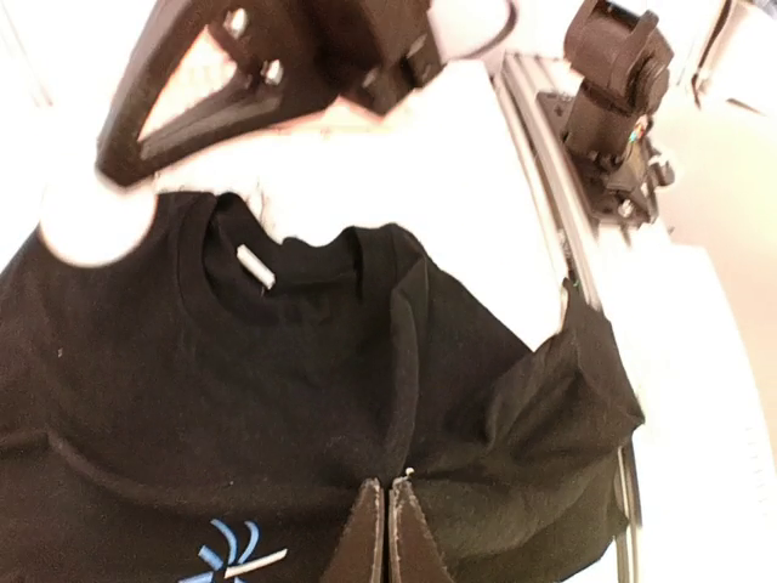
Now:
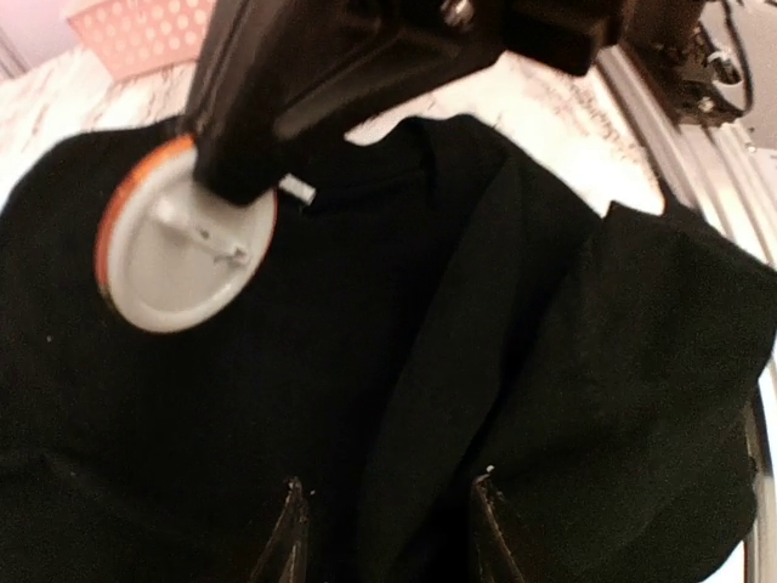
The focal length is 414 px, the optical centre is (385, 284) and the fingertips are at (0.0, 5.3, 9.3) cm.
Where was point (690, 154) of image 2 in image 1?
[602, 255]
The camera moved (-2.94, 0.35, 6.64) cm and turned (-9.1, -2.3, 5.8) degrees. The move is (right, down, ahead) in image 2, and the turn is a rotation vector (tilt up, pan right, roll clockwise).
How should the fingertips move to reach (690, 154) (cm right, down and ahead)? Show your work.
In image 1: (602, 255)
Lens distortion: too large to triangulate
Estimated depth: about 21.1 cm
Right of the camera: about 19.9 cm
Down from the camera: about -8.5 cm
From the fingertips = (right, down, depth) - fingertips = (19.9, -8.5, 21.1) - (0.0, 5.3, 9.3) = (19.9, -13.8, 11.8) cm
Between the fingers? no
